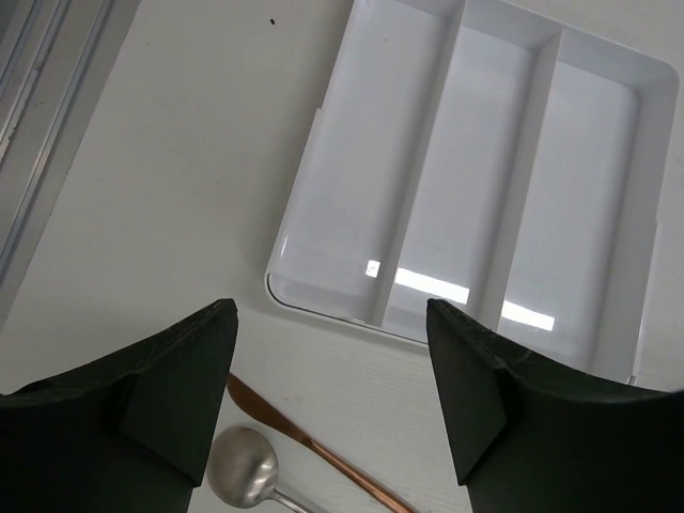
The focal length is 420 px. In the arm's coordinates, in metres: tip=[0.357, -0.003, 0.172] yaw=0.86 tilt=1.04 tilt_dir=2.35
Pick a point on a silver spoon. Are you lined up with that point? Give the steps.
Silver spoon: pixel (241, 470)
Where the gripper would land, going straight down: (309, 315)
Error right in the image ≈ -0.045 m
Error up in the image ≈ -0.104 m
Image right, in the arm's axes = (cos(yaw), sin(yaw)) = (cos(0.86), sin(0.86)) = (0.652, 0.758)
Image up, in the arm's axes = (-sin(yaw), cos(yaw)) = (-0.758, 0.652)
Move = error right × image right + error up × image up = -0.045 × (0.652, 0.758) + (-0.104) × (-0.758, 0.652) = (0.049, -0.102) m
Target = tip + move = (0.357, -0.003) + (0.049, -0.102) = (0.406, -0.105) m
Length of the move = √(0.049² + (-0.102)²) = 0.113 m
Lined up (within 0.02 m)? 0.113 ≥ 0.02, so no
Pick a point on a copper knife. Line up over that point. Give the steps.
Copper knife: pixel (310, 444)
Where the gripper would land, going straight down: (309, 315)
Error right in the image ≈ 0.004 m
Error up in the image ≈ -0.090 m
Image right, in the arm's axes = (cos(yaw), sin(yaw)) = (cos(0.86), sin(0.86)) = (0.652, 0.758)
Image up, in the arm's axes = (-sin(yaw), cos(yaw)) = (-0.758, 0.652)
Move = error right × image right + error up × image up = 0.004 × (0.652, 0.758) + (-0.090) × (-0.758, 0.652) = (0.071, -0.056) m
Target = tip + move = (0.357, -0.003) + (0.071, -0.056) = (0.428, -0.059) m
Length of the move = √(0.071² + (-0.056)²) = 0.090 m
Lined up already (within 0.02 m)? 0.090 ≥ 0.02, so no
